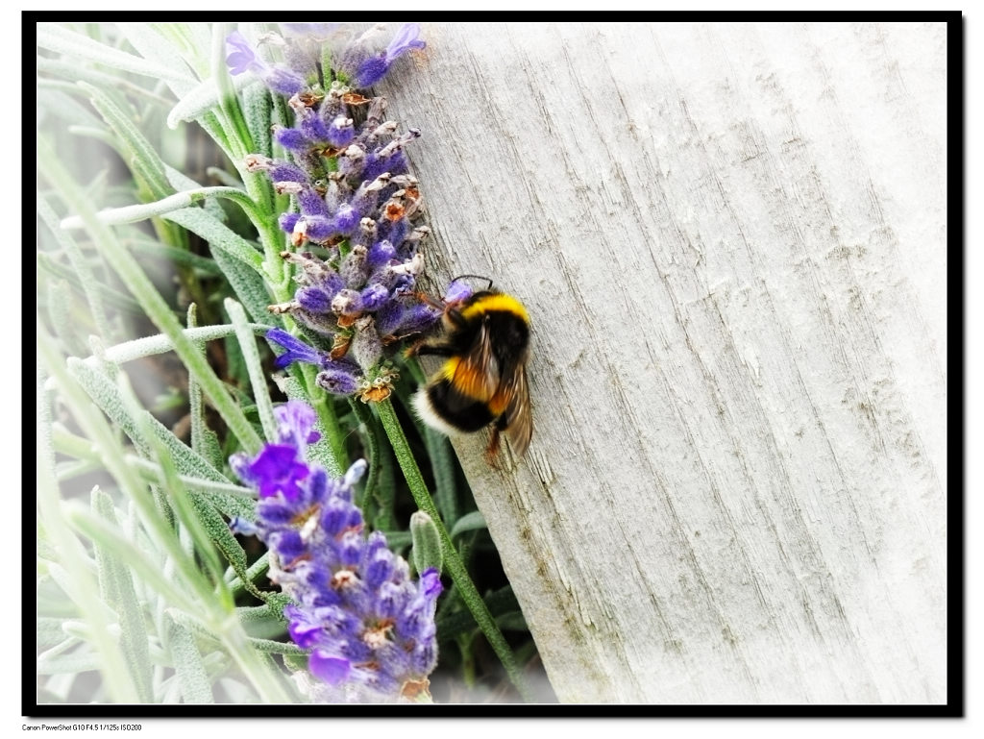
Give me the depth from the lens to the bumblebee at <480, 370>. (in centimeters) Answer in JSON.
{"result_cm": 15}
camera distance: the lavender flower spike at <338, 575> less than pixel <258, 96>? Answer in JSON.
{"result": true}
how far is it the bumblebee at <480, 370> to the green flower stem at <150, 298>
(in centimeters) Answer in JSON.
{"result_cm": 4}
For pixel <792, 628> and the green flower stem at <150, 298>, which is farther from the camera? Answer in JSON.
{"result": "pixel <792, 628>"}
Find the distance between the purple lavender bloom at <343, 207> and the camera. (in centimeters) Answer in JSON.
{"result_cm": 15}
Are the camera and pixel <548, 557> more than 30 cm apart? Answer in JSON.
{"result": false}
